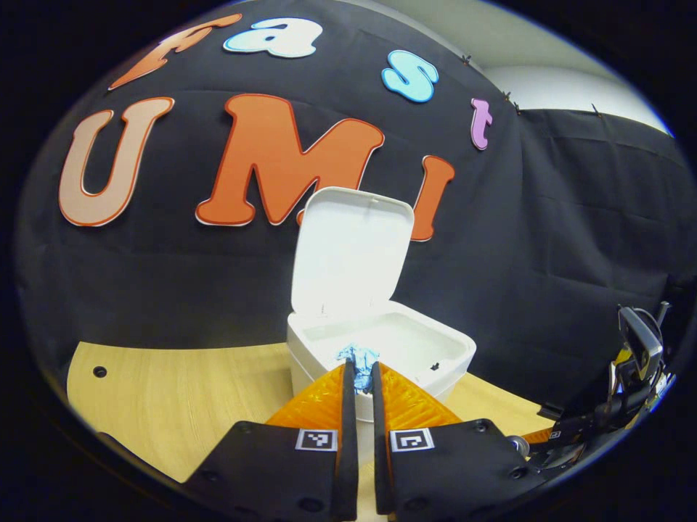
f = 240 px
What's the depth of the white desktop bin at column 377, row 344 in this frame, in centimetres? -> approximately 39.0 centimetres
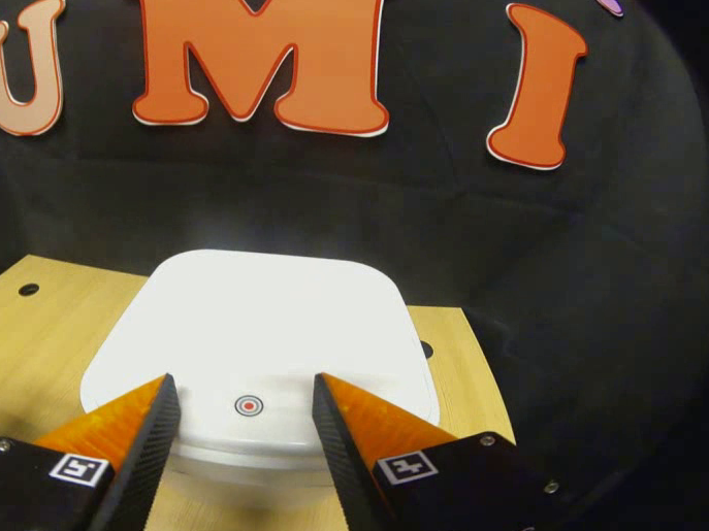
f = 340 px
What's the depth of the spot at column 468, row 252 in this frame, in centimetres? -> approximately 51.6 centimetres
